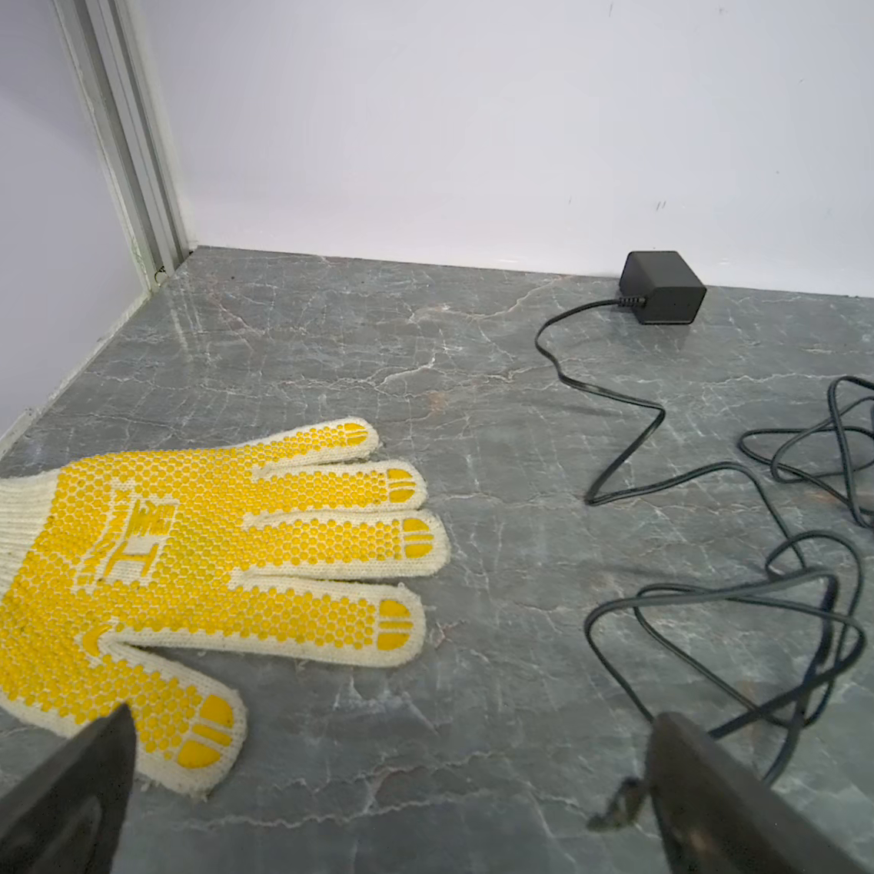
By how much should the gripper move forward to bring its tips level with the black adapter at 656,278?
11.1 inches
How far forward of the tool tip is the glove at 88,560, along the tool axis?
4.6 inches
Is the black adapter at 656,278 left or right of the robot hand?
right
